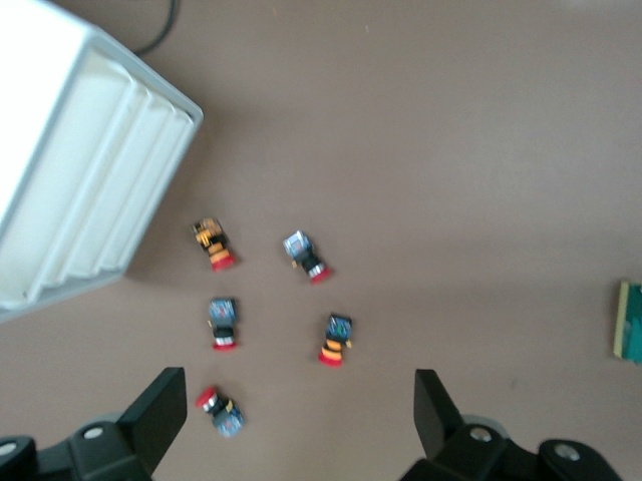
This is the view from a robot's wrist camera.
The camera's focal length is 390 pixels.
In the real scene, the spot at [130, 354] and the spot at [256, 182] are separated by 344 millimeters, point to point.
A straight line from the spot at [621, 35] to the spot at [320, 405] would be 735 millimeters long.
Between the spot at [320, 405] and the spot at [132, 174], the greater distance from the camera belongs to the spot at [320, 405].
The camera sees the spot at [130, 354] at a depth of 625 millimeters.
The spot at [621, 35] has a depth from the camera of 580 millimeters.
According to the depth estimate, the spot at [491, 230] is 608 millimeters from the camera.
